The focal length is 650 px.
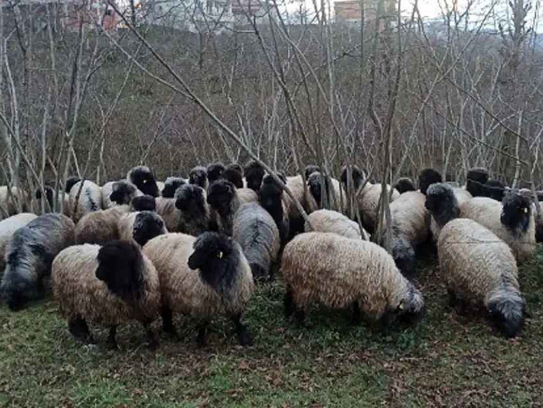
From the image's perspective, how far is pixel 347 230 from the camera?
8647mm

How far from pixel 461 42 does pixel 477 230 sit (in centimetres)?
852

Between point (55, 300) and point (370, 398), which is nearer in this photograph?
point (370, 398)

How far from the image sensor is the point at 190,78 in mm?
16331

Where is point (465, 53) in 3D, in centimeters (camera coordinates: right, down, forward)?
(373, -289, 1258)

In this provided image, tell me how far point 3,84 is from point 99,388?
7.83 meters

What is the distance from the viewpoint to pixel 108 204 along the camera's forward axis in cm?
1257

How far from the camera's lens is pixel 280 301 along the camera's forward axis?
8.11 meters

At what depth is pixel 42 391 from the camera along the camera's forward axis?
20.4 ft

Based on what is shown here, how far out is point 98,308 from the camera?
22.5ft

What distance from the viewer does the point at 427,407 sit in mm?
5830

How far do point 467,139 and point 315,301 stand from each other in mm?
8024

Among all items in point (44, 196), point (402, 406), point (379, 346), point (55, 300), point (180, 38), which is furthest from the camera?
point (180, 38)

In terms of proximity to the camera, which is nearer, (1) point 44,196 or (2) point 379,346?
(2) point 379,346

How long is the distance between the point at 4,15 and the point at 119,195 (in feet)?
18.5

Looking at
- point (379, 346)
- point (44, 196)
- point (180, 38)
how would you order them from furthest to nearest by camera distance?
point (180, 38)
point (44, 196)
point (379, 346)

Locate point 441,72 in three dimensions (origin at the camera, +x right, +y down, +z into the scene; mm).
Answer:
(2053, -1588, 7884)

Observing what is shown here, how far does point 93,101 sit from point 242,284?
46.7 ft

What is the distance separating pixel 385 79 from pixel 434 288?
376 centimetres

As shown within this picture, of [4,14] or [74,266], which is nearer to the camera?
[74,266]

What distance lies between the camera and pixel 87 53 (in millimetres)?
12568

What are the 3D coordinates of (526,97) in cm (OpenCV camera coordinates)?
(422, -176, 1081)

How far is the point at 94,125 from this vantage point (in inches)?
693
